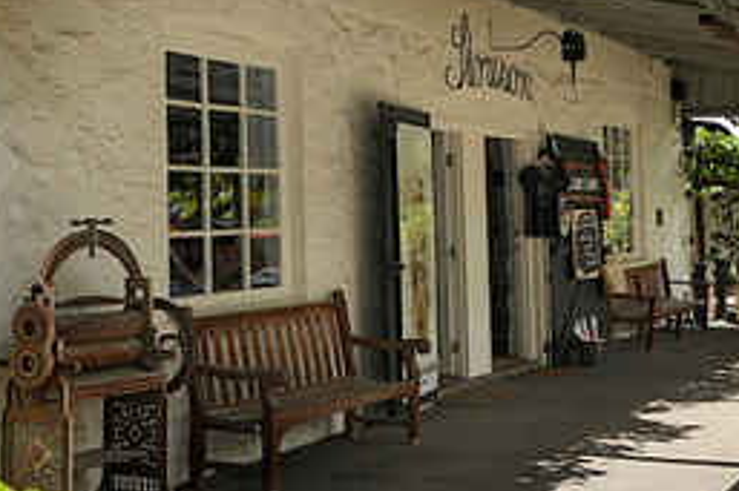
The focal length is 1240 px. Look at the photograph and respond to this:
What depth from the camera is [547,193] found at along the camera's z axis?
10794mm

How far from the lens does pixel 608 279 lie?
487 inches

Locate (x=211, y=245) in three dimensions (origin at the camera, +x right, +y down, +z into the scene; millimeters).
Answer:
(-874, -6, 7117)

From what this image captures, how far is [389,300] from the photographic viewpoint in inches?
325

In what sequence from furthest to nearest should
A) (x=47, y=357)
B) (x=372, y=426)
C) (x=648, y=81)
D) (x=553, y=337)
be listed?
(x=648, y=81) → (x=553, y=337) → (x=372, y=426) → (x=47, y=357)

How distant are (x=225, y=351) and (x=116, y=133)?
4.28ft

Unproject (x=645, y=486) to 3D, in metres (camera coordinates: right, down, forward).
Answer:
(1.42, 1.24, 6.39)

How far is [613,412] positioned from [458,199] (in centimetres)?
226

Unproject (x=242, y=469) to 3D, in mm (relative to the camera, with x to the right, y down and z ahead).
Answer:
(-678, 1218, 7008)

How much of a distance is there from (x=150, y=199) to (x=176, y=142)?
0.46 metres

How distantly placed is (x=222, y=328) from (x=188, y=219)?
63cm

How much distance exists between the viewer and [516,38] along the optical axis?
10600 mm

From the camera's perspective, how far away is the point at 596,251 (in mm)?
11799

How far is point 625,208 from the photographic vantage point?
523 inches

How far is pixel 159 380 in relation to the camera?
234 inches

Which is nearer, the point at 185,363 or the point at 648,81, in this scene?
the point at 185,363

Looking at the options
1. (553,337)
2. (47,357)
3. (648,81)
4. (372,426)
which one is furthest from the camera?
(648,81)

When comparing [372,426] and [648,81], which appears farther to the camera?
[648,81]

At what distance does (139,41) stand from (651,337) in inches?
279

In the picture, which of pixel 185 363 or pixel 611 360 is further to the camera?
pixel 611 360

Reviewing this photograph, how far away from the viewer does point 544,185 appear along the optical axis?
10761 mm

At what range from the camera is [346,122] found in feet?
26.7

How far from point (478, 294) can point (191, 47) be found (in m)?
4.17
